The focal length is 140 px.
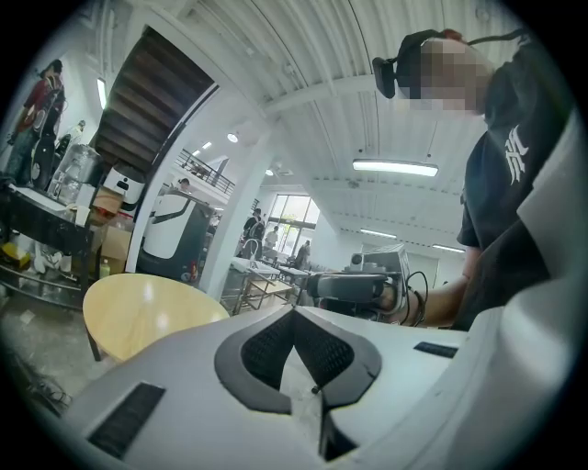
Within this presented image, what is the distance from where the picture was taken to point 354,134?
1605mm

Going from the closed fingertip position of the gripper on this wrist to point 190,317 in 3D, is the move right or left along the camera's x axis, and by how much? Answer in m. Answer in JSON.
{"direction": "left", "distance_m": 0.431}

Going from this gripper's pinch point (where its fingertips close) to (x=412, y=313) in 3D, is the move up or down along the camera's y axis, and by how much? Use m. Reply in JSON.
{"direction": "down", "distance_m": 0.079}

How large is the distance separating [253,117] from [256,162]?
680mm

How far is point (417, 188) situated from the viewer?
2.030 meters

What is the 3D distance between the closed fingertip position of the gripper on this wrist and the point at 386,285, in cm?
13.6

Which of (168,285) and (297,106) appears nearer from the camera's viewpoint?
(168,285)

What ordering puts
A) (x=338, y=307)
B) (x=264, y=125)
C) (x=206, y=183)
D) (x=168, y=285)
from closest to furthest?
(x=338, y=307)
(x=168, y=285)
(x=264, y=125)
(x=206, y=183)

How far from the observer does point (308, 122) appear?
1654 millimetres

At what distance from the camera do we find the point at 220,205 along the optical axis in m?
6.795

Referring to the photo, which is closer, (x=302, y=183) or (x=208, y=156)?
(x=302, y=183)

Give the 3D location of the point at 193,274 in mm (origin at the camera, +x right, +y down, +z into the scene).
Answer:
(-1314, 512, 1536)

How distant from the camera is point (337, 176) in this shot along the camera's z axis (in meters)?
2.685

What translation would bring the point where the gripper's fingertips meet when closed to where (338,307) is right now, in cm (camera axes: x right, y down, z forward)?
(5.0, 4.3, 5.9)

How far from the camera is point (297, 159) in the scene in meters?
2.309

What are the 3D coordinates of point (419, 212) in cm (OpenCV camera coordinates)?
(302.2, -56.1, 268.1)

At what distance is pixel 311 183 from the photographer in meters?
3.054

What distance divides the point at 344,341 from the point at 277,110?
2.127 metres

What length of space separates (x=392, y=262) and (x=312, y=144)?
7.996ft

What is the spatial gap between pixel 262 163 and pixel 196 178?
221.03 inches

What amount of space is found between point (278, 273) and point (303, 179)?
1849mm

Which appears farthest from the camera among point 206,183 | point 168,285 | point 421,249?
point 206,183

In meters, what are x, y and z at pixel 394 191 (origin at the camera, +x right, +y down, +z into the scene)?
(1.932, -0.858, 2.286)

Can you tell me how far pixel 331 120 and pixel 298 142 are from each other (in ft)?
2.410

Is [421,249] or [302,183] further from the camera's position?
[421,249]

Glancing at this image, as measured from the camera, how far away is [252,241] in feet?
6.650

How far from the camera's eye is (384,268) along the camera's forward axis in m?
0.181
